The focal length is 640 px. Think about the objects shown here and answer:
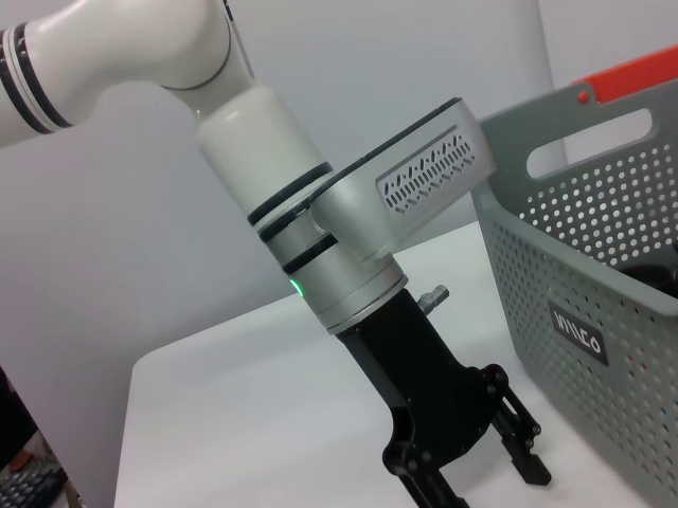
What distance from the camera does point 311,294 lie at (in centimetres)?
36.1

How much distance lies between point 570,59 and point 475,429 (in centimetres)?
52.4

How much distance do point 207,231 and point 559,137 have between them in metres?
0.428

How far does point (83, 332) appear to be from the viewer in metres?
0.776

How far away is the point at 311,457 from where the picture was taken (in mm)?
497

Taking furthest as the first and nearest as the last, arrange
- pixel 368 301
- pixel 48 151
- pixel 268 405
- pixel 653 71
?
1. pixel 48 151
2. pixel 268 405
3. pixel 653 71
4. pixel 368 301

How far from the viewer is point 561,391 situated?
0.420 meters

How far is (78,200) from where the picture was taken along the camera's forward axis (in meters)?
0.725

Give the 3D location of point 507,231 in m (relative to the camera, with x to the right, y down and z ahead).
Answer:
(0.099, -0.016, 0.390)

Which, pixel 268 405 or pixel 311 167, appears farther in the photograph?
pixel 268 405

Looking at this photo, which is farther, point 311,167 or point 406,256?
point 406,256

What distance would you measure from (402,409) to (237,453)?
227 millimetres

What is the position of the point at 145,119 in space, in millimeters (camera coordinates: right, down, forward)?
(-220, -153, 712)

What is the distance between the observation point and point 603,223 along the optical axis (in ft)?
1.752

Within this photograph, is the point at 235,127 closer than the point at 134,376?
Yes

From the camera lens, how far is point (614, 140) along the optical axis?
764 millimetres

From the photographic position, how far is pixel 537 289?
0.391 m

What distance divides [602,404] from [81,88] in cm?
34.7

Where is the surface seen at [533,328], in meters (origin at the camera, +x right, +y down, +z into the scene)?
(0.126, 0.047, 0.431)

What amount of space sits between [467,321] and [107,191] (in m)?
0.425

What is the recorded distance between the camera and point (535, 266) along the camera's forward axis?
376 mm

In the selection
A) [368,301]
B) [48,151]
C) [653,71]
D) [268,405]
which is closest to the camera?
[368,301]

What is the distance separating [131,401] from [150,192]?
234 mm
